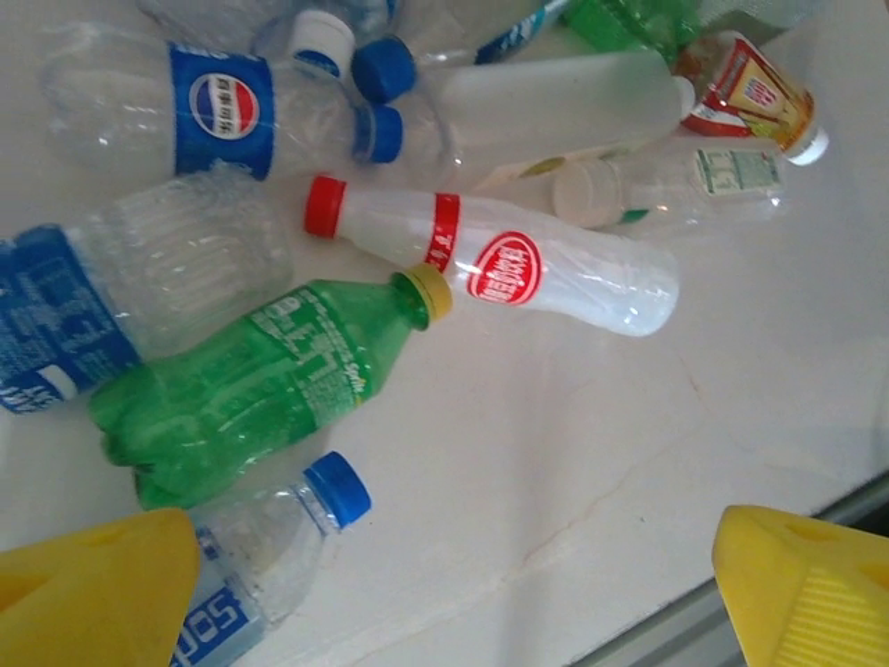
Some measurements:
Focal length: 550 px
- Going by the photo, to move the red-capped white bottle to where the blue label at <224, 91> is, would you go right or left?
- Left
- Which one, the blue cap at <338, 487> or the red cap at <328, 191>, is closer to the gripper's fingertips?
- The blue cap
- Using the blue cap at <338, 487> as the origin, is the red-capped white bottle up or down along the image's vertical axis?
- Up
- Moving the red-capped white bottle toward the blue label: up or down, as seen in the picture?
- Up
